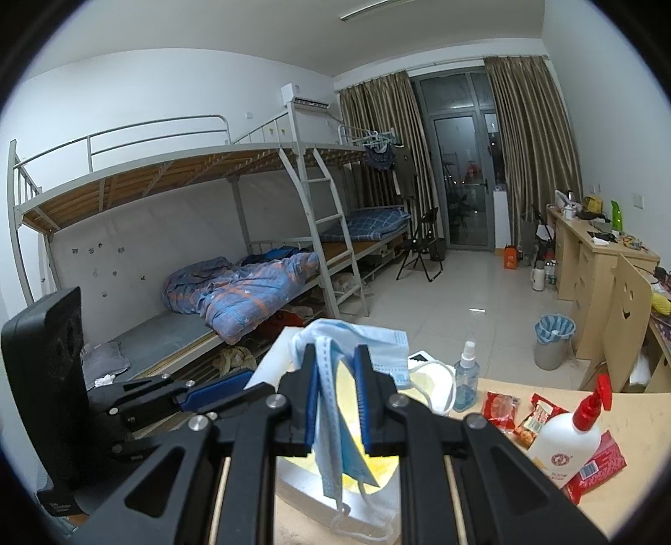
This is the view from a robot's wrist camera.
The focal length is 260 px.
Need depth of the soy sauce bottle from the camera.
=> not in this picture
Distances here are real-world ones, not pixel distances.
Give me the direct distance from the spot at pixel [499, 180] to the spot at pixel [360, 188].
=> ~2.08 meters
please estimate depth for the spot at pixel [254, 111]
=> ~2.33 meters
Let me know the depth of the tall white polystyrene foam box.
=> not in view
